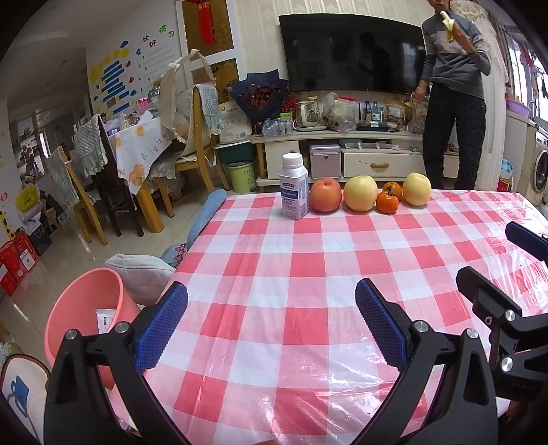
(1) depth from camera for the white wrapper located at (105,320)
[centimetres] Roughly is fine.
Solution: 30
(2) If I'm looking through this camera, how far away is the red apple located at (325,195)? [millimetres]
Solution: 426
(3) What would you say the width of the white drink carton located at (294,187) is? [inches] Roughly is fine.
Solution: 2
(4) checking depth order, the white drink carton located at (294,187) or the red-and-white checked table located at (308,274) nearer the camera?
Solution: red-and-white checked table
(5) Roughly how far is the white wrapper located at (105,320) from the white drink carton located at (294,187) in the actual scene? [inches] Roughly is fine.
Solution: 19
